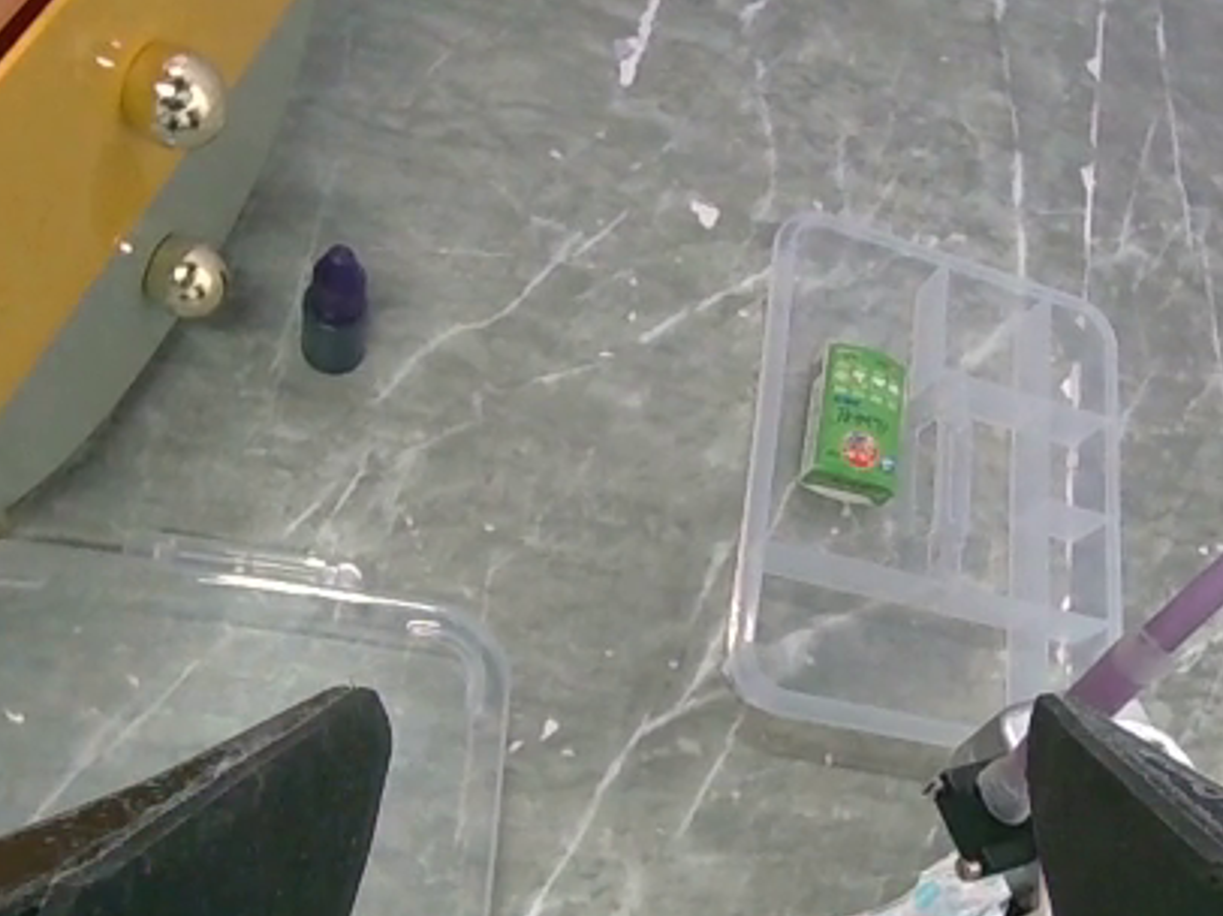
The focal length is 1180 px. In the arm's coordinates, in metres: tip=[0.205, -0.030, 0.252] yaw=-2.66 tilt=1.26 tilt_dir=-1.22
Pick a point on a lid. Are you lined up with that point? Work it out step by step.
Lid: at (52, 673)
Spot straight below the gripper: (464, 902)
Offset right in the picture ≈ -0.125 m
Offset up in the picture ≈ 0.059 m
Picture right, in the arm's axes = (cos(yaw), sin(yaw)) = (cos(-2.66), sin(-2.66)) = (-0.886, -0.463)
Picture up, in the arm's axes = (-sin(yaw), cos(yaw)) = (0.463, -0.886)
Move = offset right × picture right + offset up × picture up = -0.125 × (-0.886, -0.463) + 0.059 × (0.463, -0.886) = (0.138, 0.006) m
Goal = tip + move = (0.205, -0.030) + (0.138, 0.006) = (0.343, -0.024) m
Length of the move = √(0.138² + 0.006²) = 0.138 m
Lined up (within 0.02 m)? 0.138 ≥ 0.02, so no
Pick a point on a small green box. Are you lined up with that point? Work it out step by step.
Small green box: at (857, 411)
Spot straight below the gripper: (464, 902)
Offset right in the picture ≈ 0.125 m
Offset up in the picture ≈ 0.182 m
Picture right, in the arm's axes = (cos(yaw), sin(yaw)) = (cos(-2.66), sin(-2.66)) = (-0.886, -0.463)
Picture up, in the arm's axes = (-sin(yaw), cos(yaw)) = (0.463, -0.886)
Move = offset right × picture right + offset up × picture up = 0.125 × (-0.886, -0.463) + 0.182 × (0.463, -0.886) = (-0.026, -0.219) m
Goal = tip + move = (0.205, -0.030) + (-0.026, -0.219) = (0.179, -0.249) m
Length of the move = √((-0.026)² + (-0.219)²) = 0.221 m
Lined up (within 0.02 m)? 0.221 ≥ 0.02, so no
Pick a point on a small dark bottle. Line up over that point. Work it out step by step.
Small dark bottle: at (335, 299)
Spot straight below the gripper: (464, 902)
Offset right in the picture ≈ -0.062 m
Offset up in the picture ≈ 0.175 m
Picture right, in the arm's axes = (cos(yaw), sin(yaw)) = (cos(-2.66), sin(-2.66)) = (-0.886, -0.463)
Picture up, in the arm's axes = (-sin(yaw), cos(yaw)) = (0.463, -0.886)
Move = offset right × picture right + offset up × picture up = -0.062 × (-0.886, -0.463) + 0.175 × (0.463, -0.886) = (0.136, -0.126) m
Goal = tip + move = (0.205, -0.030) + (0.136, -0.126) = (0.341, -0.156) m
Length of the move = √(0.136² + (-0.126)²) = 0.185 m
Lined up before moving (within 0.02 m)? 0.185 ≥ 0.02, so no
